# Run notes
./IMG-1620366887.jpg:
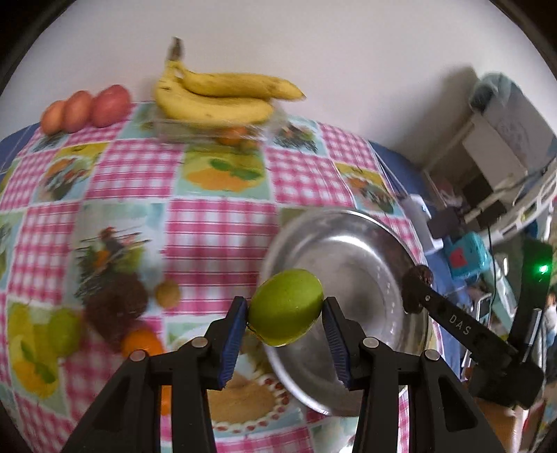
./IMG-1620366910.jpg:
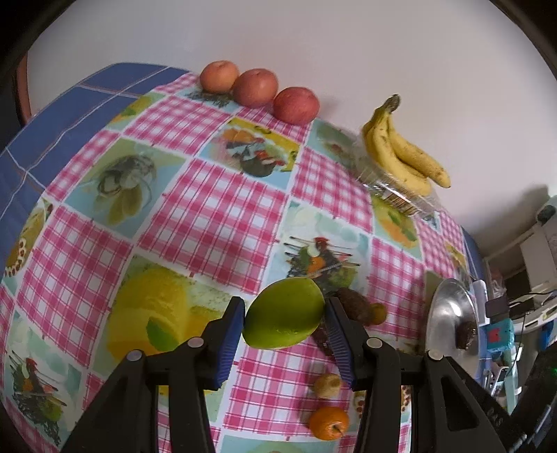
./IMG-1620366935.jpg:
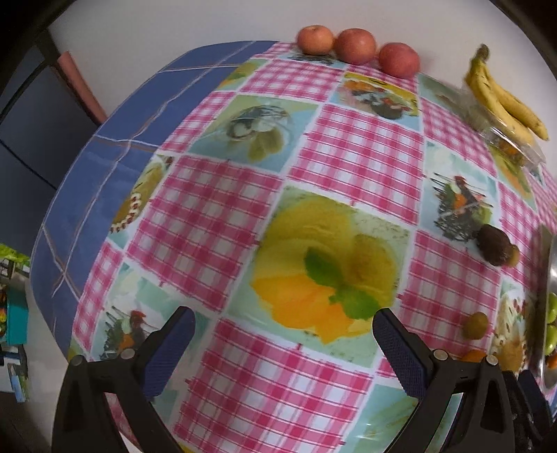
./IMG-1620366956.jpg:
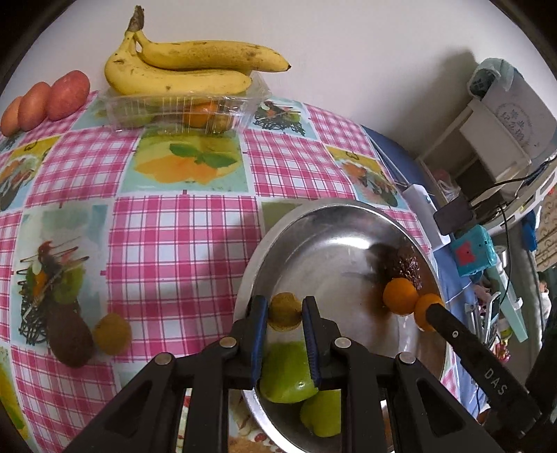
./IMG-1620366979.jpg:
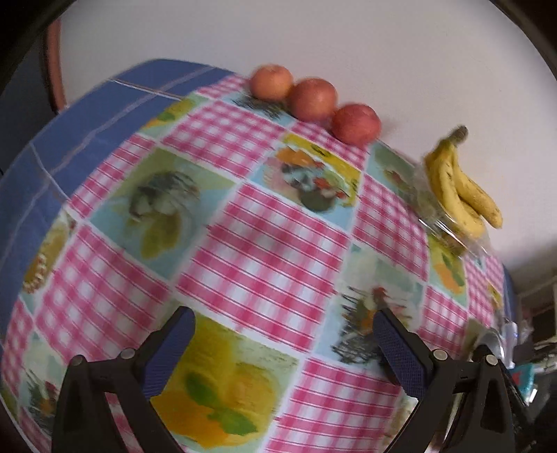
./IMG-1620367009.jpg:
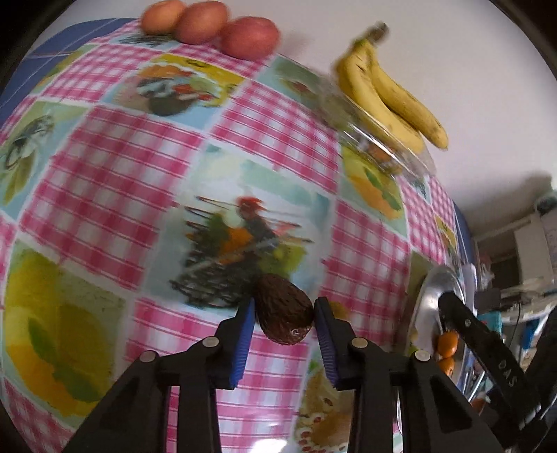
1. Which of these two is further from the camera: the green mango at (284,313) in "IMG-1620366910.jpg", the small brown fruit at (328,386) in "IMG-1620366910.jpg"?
the small brown fruit
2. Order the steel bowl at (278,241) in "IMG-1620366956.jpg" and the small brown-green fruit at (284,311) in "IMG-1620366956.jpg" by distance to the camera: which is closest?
the small brown-green fruit
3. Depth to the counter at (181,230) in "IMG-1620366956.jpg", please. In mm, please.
148 millimetres
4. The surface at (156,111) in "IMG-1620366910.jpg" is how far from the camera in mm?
234 millimetres
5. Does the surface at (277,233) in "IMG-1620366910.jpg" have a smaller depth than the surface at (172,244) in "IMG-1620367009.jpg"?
no
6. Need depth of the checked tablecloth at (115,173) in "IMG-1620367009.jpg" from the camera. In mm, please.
110 millimetres
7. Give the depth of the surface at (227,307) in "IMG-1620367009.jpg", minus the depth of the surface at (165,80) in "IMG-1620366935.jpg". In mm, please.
-173 millimetres
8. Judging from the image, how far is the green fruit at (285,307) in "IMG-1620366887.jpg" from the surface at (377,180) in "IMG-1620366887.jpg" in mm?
365 millimetres
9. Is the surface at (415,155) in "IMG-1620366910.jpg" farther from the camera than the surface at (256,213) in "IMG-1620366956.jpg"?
yes
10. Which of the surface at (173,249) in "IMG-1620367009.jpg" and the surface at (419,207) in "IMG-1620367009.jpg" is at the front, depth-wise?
the surface at (173,249) in "IMG-1620367009.jpg"
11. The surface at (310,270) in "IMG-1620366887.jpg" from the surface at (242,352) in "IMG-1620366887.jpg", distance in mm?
115 millimetres
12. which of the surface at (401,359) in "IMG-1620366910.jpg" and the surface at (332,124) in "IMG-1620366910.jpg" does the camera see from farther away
the surface at (332,124) in "IMG-1620366910.jpg"
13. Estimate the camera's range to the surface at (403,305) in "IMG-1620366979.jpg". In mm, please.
203 millimetres
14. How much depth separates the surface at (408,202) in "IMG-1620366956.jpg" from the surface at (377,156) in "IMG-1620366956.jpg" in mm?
46 millimetres
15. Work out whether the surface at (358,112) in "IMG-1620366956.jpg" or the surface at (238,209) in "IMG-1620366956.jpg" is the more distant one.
the surface at (358,112) in "IMG-1620366956.jpg"
